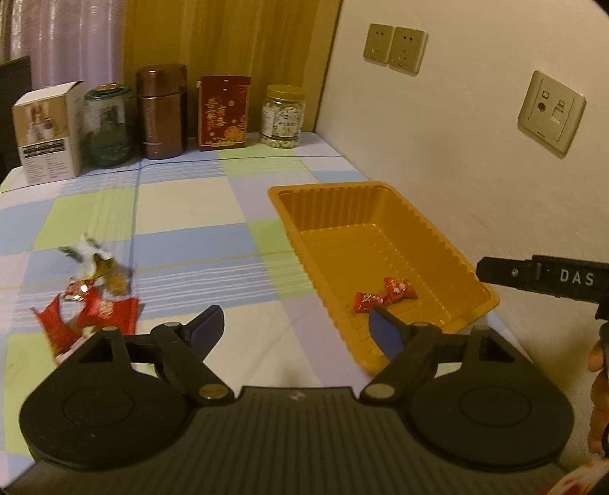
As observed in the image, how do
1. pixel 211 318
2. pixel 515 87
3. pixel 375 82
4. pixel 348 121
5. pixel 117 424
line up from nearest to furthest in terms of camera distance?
pixel 117 424
pixel 211 318
pixel 515 87
pixel 375 82
pixel 348 121

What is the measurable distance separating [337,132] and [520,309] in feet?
1.849

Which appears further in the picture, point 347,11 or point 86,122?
point 347,11

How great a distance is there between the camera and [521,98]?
0.833ft

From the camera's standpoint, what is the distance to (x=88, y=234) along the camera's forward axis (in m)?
0.345

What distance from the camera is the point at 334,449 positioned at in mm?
43

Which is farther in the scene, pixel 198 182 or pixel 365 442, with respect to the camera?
pixel 198 182

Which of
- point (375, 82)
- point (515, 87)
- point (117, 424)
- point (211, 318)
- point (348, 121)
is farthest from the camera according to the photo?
point (348, 121)

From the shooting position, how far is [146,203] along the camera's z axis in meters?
0.420

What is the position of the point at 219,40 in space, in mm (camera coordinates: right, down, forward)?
(-171, -444, 503)

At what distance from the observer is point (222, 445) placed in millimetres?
43

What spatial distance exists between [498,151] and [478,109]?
0.071 metres

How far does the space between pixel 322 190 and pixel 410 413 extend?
36.9cm

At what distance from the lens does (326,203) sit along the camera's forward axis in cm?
41.3

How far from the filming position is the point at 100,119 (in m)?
0.420

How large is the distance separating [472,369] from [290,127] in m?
0.629

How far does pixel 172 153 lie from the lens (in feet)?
1.777

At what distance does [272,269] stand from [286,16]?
1.911 ft

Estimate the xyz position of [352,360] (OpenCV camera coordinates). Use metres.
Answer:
(0.059, 0.124, 0.274)

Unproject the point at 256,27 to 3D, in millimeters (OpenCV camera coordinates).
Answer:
(-89, -486, 513)

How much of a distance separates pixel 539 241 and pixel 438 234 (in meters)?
0.153

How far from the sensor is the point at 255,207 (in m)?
0.452

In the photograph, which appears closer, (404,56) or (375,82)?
(404,56)
